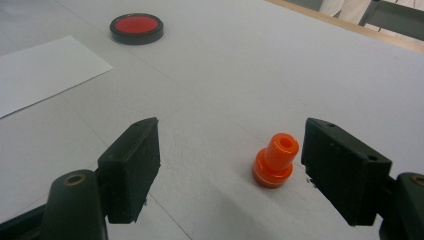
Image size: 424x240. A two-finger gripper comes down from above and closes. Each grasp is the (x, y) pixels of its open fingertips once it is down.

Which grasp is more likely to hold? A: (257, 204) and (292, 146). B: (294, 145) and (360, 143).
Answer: A

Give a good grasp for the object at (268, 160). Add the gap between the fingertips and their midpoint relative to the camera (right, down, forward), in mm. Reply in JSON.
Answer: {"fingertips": [[232, 165], [309, 166]], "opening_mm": 56, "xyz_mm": [43, 33, 156]}

